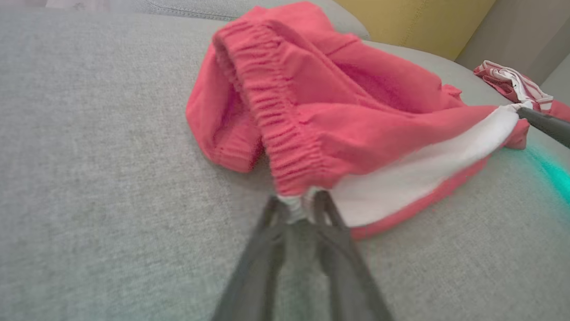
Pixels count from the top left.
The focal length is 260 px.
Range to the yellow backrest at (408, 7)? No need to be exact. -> 0.63 m
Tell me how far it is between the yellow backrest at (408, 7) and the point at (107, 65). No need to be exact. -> 0.71 m
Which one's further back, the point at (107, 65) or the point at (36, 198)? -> The point at (107, 65)
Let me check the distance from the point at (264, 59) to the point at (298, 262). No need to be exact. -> 0.08 m
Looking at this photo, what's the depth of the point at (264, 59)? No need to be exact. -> 0.10 m
